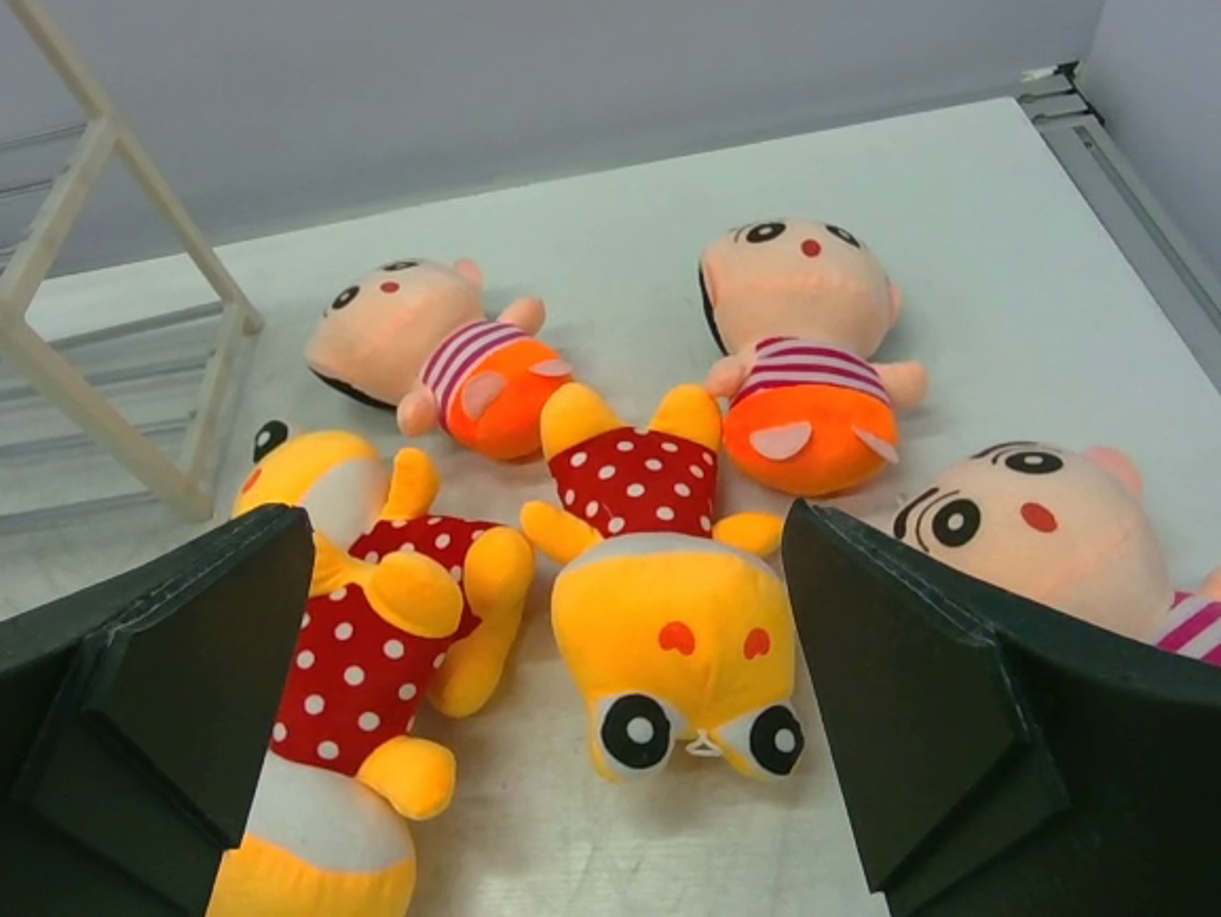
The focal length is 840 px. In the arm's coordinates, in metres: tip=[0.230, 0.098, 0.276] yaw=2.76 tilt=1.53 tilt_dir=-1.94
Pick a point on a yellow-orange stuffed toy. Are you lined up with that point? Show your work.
Yellow-orange stuffed toy: pixel (670, 609)
Where the gripper would land if lowered vertically: (688, 831)
Error right in the picture ≈ 0.008 m (measured in the arm's xy plane; from this camera angle, the point appears left of the landing spot)
Error up in the picture ≈ 0.068 m
Picture right, in the arm's axes = (cos(yaw), sin(yaw)) = (cos(2.76), sin(2.76)) = (-0.928, 0.372)
Picture up, in the arm's axes = (-sin(yaw), cos(yaw)) = (-0.372, -0.928)
Move = error right · picture right + error up · picture up = 0.008 · (-0.928, 0.372) + 0.068 · (-0.372, -0.928) = (-0.033, -0.060) m
Goal = tip + move = (0.230, 0.098) + (-0.033, -0.060) = (0.197, 0.038) m
Length of the move = √((-0.033)² + (-0.060)²) = 0.068 m
Lined up (within 0.02 m)? 0.068 ≥ 0.02, so no
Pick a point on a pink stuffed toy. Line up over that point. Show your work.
Pink stuffed toy: pixel (1038, 520)
Where the gripper would land if lowered vertically: (688, 831)
Error right in the picture ≈ 0.155 m
Error up in the picture ≈ 0.088 m
Picture right, in the arm's axes = (cos(yaw), sin(yaw)) = (cos(2.76), sin(2.76)) = (-0.928, 0.372)
Picture up, in the arm's axes = (-sin(yaw), cos(yaw)) = (-0.372, -0.928)
Move = error right · picture right + error up · picture up = 0.155 · (-0.928, 0.372) + 0.088 · (-0.372, -0.928) = (-0.177, -0.024) m
Goal = tip + move = (0.230, 0.098) + (-0.177, -0.024) = (0.053, 0.074) m
Length of the move = √((-0.177)² + (-0.024)²) = 0.179 m
Lined up already (within 0.02 m)? 0.179 ≥ 0.02, so no
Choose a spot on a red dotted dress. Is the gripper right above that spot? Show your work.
Red dotted dress: pixel (362, 675)
Where the gripper would land if lowered vertically: (688, 831)
Error right in the picture ≈ -0.124 m
Error up in the picture ≈ 0.048 m
Picture right, in the arm's axes = (cos(yaw), sin(yaw)) = (cos(2.76), sin(2.76)) = (-0.928, 0.372)
Picture up, in the arm's axes = (-sin(yaw), cos(yaw)) = (-0.372, -0.928)
Move = error right · picture right + error up · picture up = -0.124 · (-0.928, 0.372) + 0.048 · (-0.372, -0.928) = (0.097, -0.091) m
Goal = tip + move = (0.230, 0.098) + (0.097, -0.091) = (0.327, 0.007) m
Length of the move = √(0.097² + (-0.091)²) = 0.133 m
Lined up (within 0.02 m)? 0.133 ≥ 0.02, so no
